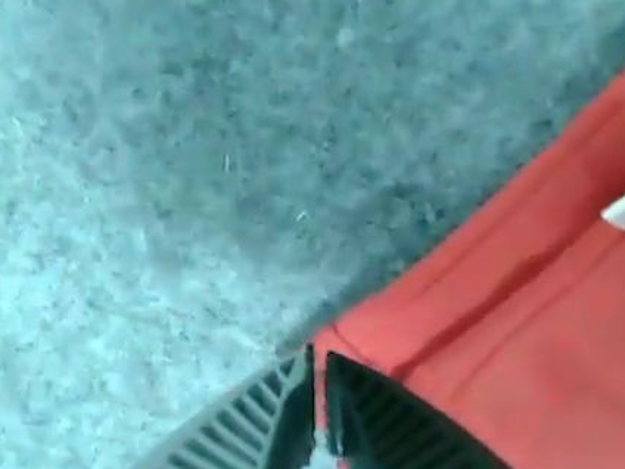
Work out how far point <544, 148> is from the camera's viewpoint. Around 14.2 cm.
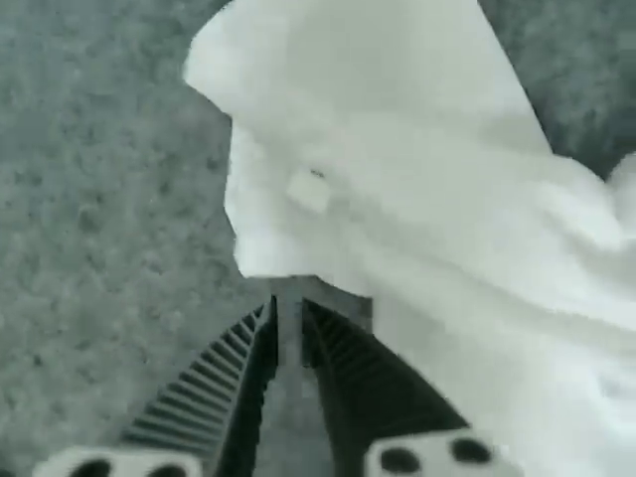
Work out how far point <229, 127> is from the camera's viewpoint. Around 16.9 cm.
